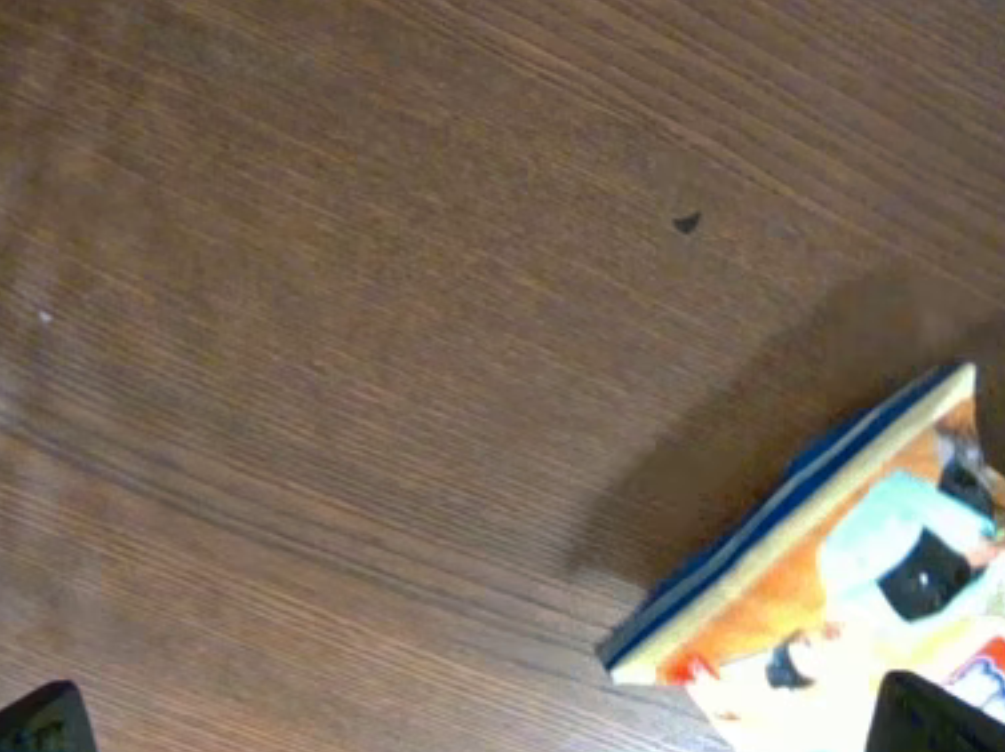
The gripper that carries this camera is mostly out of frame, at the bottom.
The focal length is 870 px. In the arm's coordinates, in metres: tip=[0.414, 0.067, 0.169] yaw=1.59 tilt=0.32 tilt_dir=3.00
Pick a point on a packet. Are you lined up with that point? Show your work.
Packet: pixel (897, 566)
Spot straight below the gripper: (456, 445)
Offset right in the image: about 0.122 m
Offset up in the image: about -0.028 m
Image right, in the arm's axes = (cos(yaw), sin(yaw)) = (cos(1.59), sin(1.59)) = (-0.019, 1.000)
Image up, in the arm's axes = (-sin(yaw), cos(yaw)) = (-1.000, -0.019)
Move = offset right * image right + offset up * image up = 0.122 * (-0.019, 1.000) + (-0.028) * (-1.000, -0.019) = (0.026, 0.123) m
Goal = tip + move = (0.414, 0.067) + (0.026, 0.123) = (0.440, 0.190) m
Length of the move = sqrt(0.026^2 + 0.123^2) = 0.126 m
Lined up (within 0.02 m)? 0.126 >= 0.02, so no
